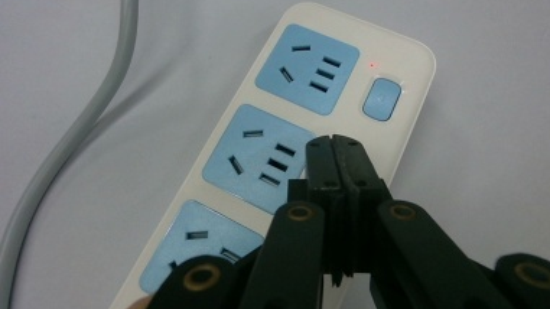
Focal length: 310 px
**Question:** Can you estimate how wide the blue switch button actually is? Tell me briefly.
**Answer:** For the blue switch button, the width is 0.011 m.

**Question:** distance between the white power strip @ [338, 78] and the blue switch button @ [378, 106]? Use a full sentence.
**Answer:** The Euclidean distance from the white power strip @ [338, 78] to the blue switch button @ [378, 106] measures 0.020 m.

